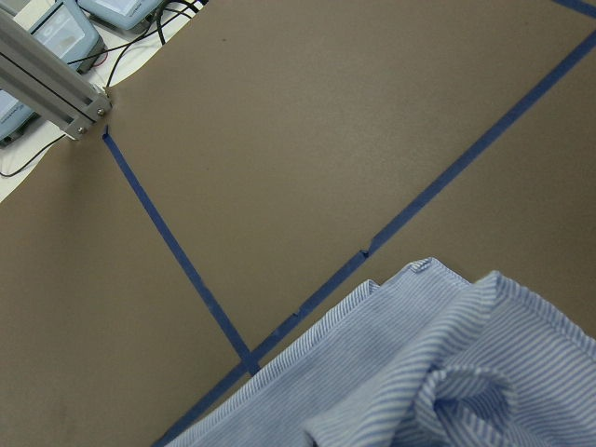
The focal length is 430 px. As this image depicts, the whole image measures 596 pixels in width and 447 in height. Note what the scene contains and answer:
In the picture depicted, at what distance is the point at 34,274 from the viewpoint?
469 mm

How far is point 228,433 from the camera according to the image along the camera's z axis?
310 millimetres

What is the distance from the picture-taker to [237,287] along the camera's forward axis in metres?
0.365

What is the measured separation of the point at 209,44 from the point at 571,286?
0.442 m

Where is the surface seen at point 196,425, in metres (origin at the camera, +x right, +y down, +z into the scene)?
(-0.077, 0.152, 0.322)

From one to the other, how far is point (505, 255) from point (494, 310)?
0.128ft

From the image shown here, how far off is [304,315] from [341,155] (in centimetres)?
14.2

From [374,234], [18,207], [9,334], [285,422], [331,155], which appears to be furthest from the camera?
[18,207]

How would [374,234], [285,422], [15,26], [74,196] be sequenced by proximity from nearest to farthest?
[285,422]
[374,234]
[15,26]
[74,196]

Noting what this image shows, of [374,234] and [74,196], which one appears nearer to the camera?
[374,234]

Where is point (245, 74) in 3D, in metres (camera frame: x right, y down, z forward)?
(-0.058, -0.159, 0.465)

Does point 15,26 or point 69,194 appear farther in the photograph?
point 69,194

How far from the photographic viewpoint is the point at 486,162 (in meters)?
0.326

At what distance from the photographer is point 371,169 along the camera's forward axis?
361mm

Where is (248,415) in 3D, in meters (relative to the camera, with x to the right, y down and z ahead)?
(-0.037, 0.139, 0.309)

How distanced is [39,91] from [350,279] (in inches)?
15.43

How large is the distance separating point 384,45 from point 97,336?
38.4 cm

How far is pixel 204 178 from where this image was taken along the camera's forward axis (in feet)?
1.408

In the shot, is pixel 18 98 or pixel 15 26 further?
pixel 18 98

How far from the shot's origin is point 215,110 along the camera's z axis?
46.2cm

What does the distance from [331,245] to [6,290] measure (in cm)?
37.7

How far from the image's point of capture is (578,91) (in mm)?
320

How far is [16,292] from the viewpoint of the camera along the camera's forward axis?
46.9 centimetres
